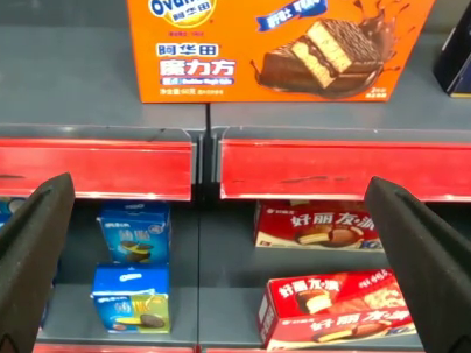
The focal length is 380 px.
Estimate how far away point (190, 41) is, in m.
0.23
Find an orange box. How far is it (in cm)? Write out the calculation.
Pixel: (234, 46)
Edges: (133, 46), (413, 46)
Size in the image = 413 − 133 = 280 px
True size ≈ 17.1 cm
Depth = focal length × true size ÷ size in the image = 380 × 17.1 ÷ 280 = 23.2 cm
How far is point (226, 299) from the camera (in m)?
0.57
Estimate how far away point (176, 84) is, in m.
0.26
